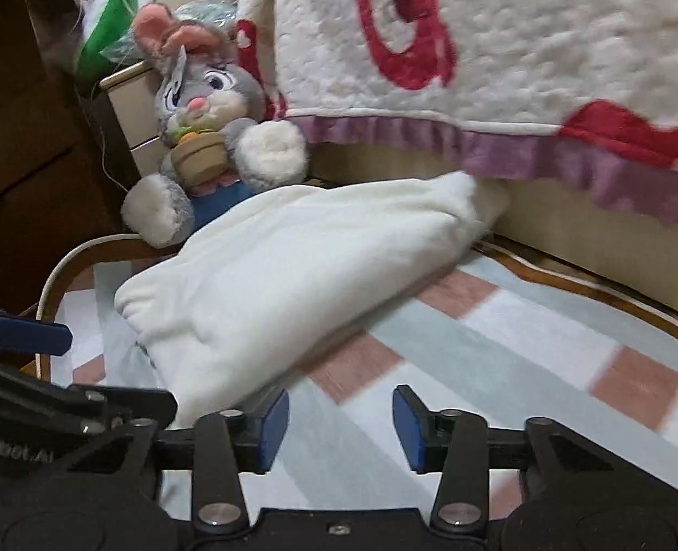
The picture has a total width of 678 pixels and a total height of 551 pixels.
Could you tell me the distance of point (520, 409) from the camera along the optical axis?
0.231 meters

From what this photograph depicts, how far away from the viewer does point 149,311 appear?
0.383m

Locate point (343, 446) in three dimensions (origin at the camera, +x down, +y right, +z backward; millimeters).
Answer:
(109, 3, -244)

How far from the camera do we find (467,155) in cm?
38.2

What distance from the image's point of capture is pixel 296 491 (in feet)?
0.726

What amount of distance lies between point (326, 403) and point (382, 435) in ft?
0.172

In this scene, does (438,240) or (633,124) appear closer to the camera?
(633,124)

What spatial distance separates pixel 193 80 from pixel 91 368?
49.4 cm

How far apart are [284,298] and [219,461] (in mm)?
256

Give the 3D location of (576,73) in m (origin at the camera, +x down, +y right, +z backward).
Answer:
(-0.179, 0.204, -0.276)

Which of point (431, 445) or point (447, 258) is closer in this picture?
point (431, 445)

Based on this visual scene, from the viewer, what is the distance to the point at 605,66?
244 mm

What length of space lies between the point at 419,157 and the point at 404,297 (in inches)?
9.76

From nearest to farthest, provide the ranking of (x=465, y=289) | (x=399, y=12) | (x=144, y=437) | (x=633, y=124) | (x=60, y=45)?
(x=144, y=437) < (x=633, y=124) < (x=465, y=289) < (x=399, y=12) < (x=60, y=45)

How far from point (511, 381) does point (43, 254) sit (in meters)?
0.661

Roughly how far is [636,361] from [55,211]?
0.730 meters

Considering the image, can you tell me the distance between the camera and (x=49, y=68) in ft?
1.444

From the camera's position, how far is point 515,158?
0.356 metres

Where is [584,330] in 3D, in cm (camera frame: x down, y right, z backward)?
(4.0, 18.9, -27.0)

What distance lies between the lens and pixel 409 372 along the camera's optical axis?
11.34 inches

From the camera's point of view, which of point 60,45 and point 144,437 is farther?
point 60,45

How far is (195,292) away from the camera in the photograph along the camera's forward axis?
0.355 metres

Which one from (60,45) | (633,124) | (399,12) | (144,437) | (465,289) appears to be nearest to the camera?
(144,437)
